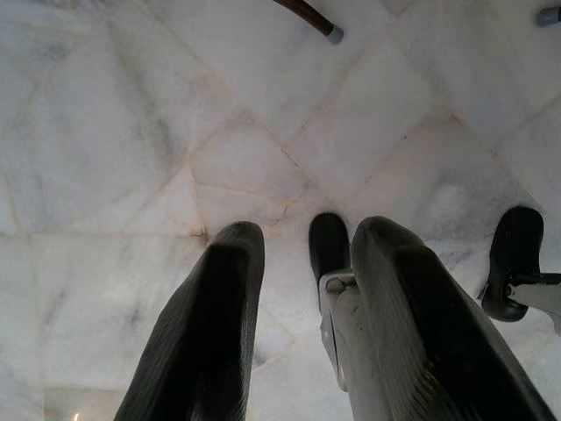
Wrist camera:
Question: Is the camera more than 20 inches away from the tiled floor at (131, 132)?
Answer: yes

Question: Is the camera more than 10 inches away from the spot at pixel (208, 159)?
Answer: yes

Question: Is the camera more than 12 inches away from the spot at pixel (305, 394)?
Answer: yes

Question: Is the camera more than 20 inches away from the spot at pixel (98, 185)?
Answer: yes

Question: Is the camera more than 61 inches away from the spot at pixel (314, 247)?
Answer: no

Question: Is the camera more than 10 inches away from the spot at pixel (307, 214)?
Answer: yes

